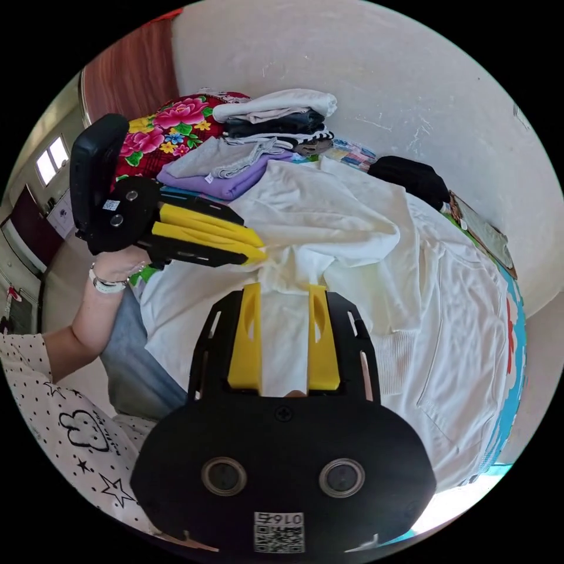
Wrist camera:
The distance between the lens and point (209, 192) is 35.7cm.
Of point (343, 356) and point (367, 214), the camera is farther from point (367, 214).
The distance from the camera to point (428, 259) exceeds that to point (239, 302) by 13.2cm.
Measured point to point, point (428, 259) and point (367, 214) are 14.1cm apart.
In camera coordinates, point (428, 253) has a depth of 23.3cm.
The range from the camera to point (168, 331) is 21.3cm.
